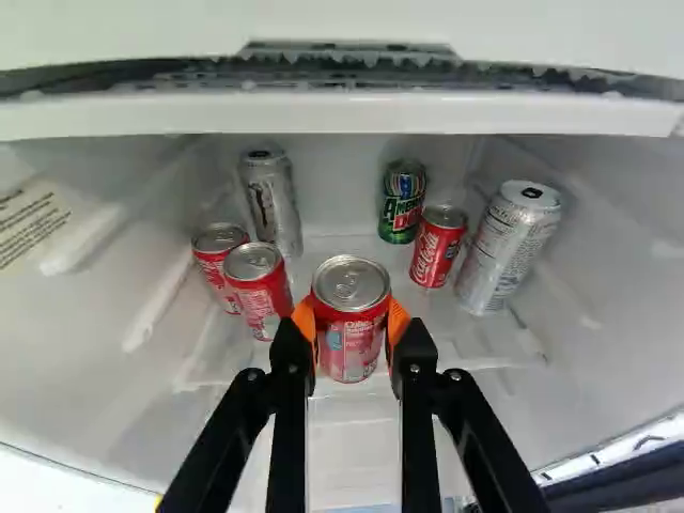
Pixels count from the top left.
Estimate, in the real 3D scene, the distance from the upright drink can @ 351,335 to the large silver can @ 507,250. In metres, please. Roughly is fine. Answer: 0.19 m
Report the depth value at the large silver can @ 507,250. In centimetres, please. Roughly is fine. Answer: 26 cm
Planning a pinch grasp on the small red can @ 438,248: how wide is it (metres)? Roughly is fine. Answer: 0.06 m
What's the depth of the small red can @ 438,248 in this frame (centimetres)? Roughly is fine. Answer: 33 cm
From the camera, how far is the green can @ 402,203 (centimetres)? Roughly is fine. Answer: 39 cm
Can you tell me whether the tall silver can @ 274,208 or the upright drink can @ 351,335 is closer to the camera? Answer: the upright drink can
